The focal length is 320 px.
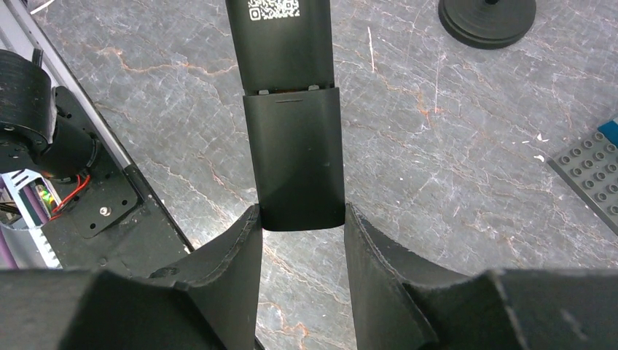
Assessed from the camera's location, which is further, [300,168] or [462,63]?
[462,63]

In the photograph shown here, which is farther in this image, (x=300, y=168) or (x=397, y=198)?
(x=397, y=198)

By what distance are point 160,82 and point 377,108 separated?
10.74 inches

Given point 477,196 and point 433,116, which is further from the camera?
point 433,116

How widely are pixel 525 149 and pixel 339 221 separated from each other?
1.018 feet

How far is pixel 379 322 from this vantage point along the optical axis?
72 mm

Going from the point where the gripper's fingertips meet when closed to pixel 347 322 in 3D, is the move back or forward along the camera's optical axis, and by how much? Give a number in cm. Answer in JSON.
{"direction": "forward", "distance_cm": 15.5}

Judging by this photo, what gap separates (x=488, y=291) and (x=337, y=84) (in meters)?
0.371

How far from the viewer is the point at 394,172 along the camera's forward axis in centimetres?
34.7

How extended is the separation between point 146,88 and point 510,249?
1.500 ft

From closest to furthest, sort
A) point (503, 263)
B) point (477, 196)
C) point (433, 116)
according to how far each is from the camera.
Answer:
point (503, 263), point (477, 196), point (433, 116)

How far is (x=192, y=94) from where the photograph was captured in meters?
0.390

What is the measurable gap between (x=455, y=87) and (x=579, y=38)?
17.3 centimetres

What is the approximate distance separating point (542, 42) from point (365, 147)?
265 mm

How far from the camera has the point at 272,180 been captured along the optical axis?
13.5 centimetres

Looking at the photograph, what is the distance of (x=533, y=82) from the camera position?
372mm

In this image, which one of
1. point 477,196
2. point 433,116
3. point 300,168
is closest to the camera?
point 300,168

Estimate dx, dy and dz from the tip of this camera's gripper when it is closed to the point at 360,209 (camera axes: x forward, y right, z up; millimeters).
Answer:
(187, 58, -19)

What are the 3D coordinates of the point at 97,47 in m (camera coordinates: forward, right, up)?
(0.421, -0.283, 0.172)

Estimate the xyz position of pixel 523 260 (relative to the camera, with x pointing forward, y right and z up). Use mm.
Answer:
(313, 217, -85)

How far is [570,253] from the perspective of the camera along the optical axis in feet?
1.026

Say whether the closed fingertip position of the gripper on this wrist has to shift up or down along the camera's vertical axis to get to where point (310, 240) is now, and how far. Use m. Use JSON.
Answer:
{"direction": "down", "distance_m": 0.050}

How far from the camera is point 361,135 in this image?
0.362 metres

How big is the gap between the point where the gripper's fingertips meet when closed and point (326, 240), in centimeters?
18.7

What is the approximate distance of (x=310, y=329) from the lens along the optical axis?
304 millimetres

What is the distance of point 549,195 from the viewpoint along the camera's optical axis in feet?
1.086

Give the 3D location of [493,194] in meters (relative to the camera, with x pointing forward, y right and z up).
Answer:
(0.334, 0.198, -0.020)
